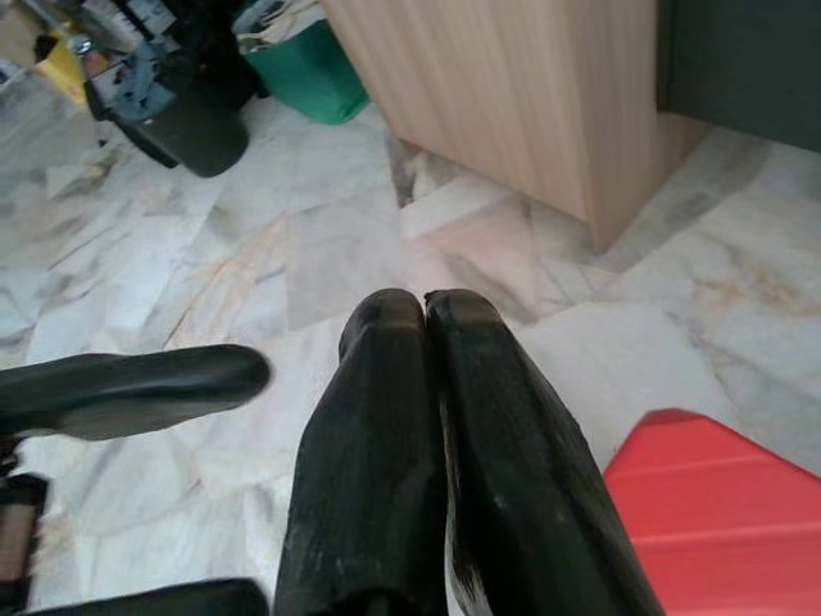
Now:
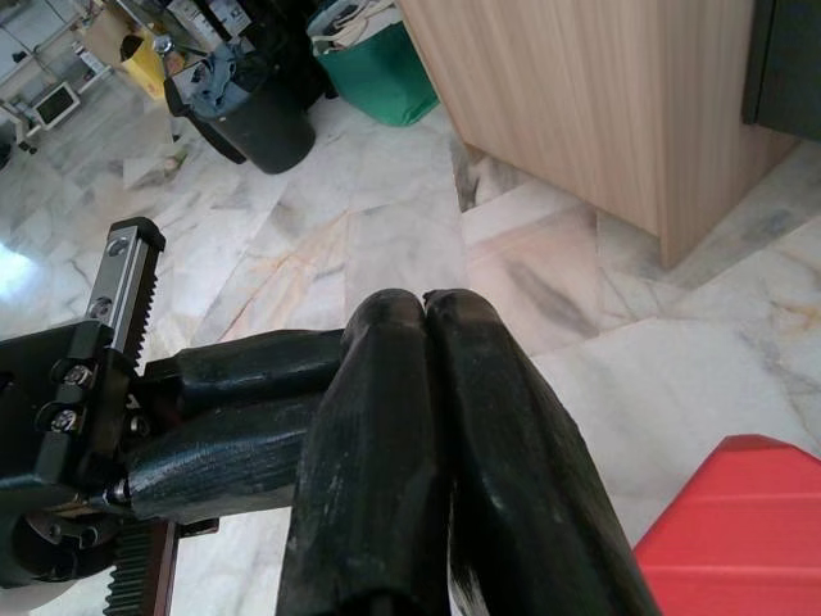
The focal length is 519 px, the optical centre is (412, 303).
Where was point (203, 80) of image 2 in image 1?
[125, 81]
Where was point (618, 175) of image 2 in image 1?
[546, 164]
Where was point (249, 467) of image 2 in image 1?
moved
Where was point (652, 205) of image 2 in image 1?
[579, 193]
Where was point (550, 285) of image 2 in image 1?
[489, 276]
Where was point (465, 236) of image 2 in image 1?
[404, 232]
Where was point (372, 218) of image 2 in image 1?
[311, 218]
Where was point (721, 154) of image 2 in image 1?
[640, 141]
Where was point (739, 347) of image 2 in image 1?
[667, 325]
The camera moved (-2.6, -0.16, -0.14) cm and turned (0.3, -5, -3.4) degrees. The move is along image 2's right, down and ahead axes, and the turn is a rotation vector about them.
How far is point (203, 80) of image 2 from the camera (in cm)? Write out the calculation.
Match in image 1: (125, 81)
Lens distortion: small
With the camera's turn undone = (125, 81) rotated by (-0.3, 5, 3.4) degrees = (195, 79)
Disparity in x = 195 - 203 = -8 px, too small to triangulate
Depth by eye ≈ 160.1 cm
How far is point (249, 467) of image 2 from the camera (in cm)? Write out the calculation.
Match in image 1: it moved, so can't triangulate
Depth by eye ≈ 9.9 cm
